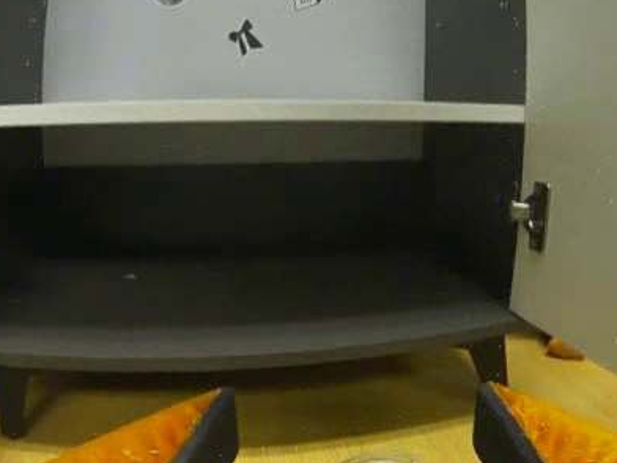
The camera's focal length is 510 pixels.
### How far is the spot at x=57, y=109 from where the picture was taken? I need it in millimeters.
about 288 mm

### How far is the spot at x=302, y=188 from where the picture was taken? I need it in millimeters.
about 587 mm

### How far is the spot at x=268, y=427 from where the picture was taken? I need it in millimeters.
about 447 mm

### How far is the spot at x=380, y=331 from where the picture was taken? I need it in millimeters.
about 389 mm

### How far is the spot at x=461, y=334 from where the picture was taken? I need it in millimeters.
about 389 mm

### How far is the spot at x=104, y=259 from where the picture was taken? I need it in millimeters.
about 526 mm

